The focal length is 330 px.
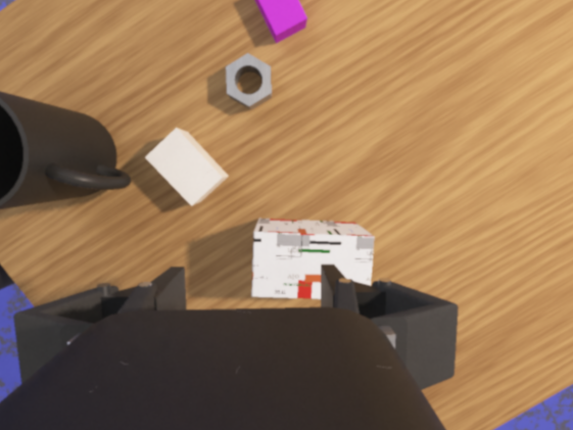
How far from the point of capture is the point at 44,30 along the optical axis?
0.952 feet

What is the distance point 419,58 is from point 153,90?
24.8cm

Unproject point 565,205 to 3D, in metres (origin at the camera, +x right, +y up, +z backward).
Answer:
(0.279, 0.009, -0.323)

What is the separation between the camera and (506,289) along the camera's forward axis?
0.335m

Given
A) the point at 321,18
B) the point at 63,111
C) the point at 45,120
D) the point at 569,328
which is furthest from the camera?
the point at 569,328

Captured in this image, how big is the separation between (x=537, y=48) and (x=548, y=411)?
5.389 feet

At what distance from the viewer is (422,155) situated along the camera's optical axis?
0.313m

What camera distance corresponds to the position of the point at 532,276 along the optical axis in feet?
1.094

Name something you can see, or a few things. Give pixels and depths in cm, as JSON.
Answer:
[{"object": "block", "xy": [187, 165], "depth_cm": 27.7}, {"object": "nut", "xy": [248, 67], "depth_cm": 28.6}, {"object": "mug", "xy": [43, 152], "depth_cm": 21.2}, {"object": "box", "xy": [302, 255], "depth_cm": 25.6}]

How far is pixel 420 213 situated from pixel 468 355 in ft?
0.532

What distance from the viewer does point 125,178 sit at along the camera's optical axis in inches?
10.18

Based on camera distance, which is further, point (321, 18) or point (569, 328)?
point (569, 328)

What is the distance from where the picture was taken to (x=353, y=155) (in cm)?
31.2

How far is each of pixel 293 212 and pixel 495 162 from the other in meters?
0.203

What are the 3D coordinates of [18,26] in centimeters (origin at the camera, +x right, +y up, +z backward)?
(-23.9, 16.9, -28.9)

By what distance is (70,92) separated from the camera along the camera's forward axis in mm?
299

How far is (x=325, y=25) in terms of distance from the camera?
11.57 inches

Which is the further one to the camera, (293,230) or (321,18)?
(321,18)
